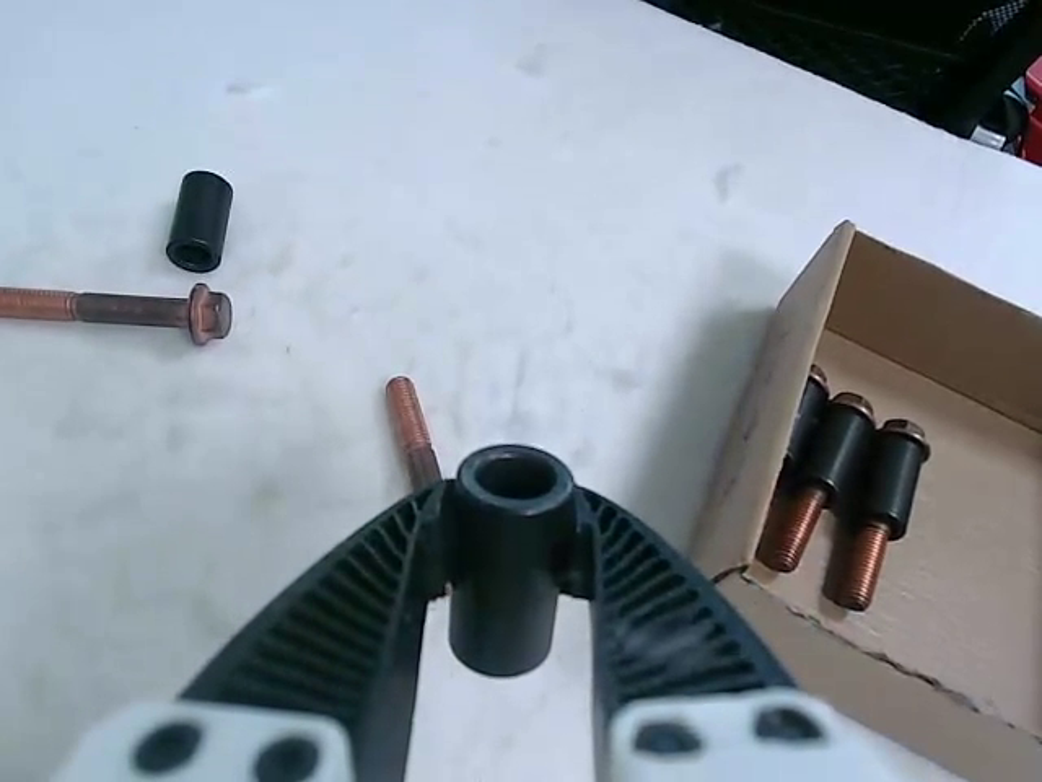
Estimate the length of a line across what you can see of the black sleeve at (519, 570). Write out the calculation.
True size ≈ 4.1 cm
Edges: (513, 446), (524, 674)
Size in the image = √((524 − 513)² + (674 − 446)²) = 228 px
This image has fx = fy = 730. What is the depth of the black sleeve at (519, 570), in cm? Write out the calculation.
Depth = focal length × true size / size in the image = 730 × 4.1 / 228 = 13.1 cm
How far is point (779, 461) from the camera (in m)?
0.205
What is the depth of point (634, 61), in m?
0.389
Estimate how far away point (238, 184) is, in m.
0.289
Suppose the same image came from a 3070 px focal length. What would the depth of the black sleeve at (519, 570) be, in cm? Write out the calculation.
Depth = focal length × true size / size in the image = 3070 × 4.1 / 228 = 55.2 cm
